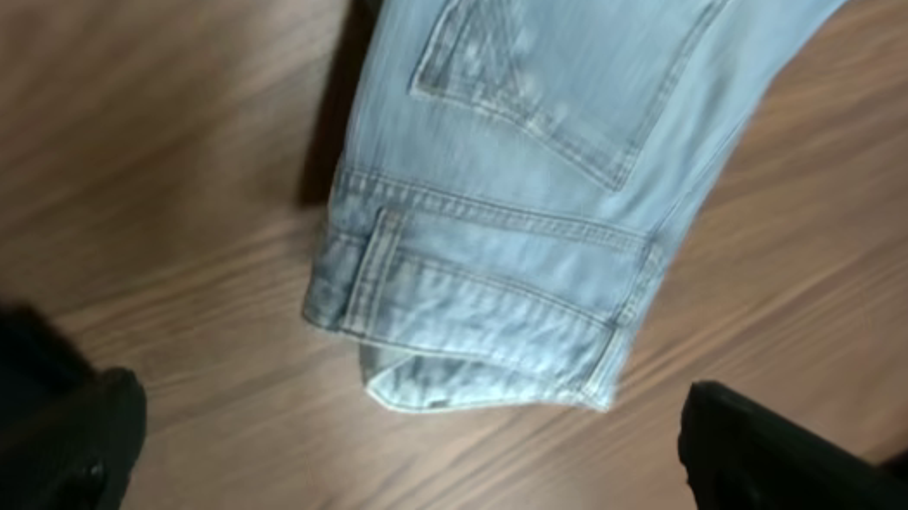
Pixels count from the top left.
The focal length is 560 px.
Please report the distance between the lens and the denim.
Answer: 25.2cm
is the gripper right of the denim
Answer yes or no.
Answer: no
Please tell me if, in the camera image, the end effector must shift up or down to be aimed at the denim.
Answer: up
